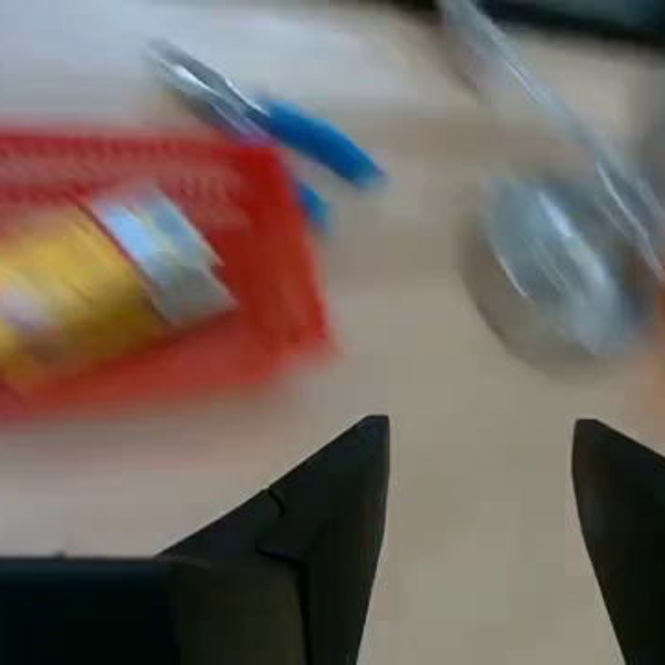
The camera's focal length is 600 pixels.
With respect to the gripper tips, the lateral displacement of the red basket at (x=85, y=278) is 14 cm left.
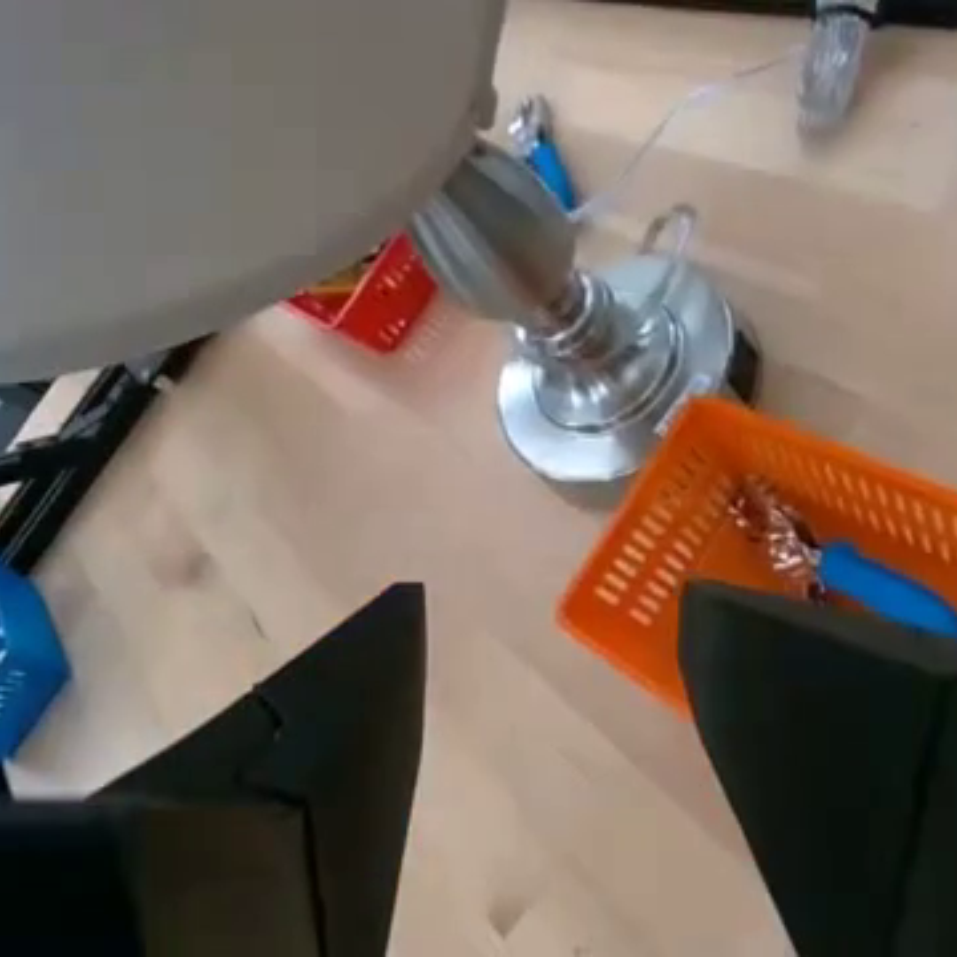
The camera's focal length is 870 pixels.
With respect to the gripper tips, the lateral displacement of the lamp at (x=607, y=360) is 5 cm right.
